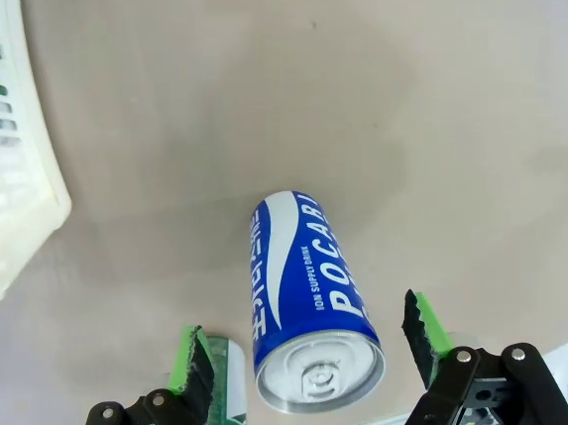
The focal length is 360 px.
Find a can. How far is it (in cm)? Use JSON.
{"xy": [317, 355], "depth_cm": 12.3}
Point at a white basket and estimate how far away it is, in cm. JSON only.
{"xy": [16, 194], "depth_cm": 16.7}
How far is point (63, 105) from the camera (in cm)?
19.5
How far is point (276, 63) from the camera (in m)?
0.20
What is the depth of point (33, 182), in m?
0.18
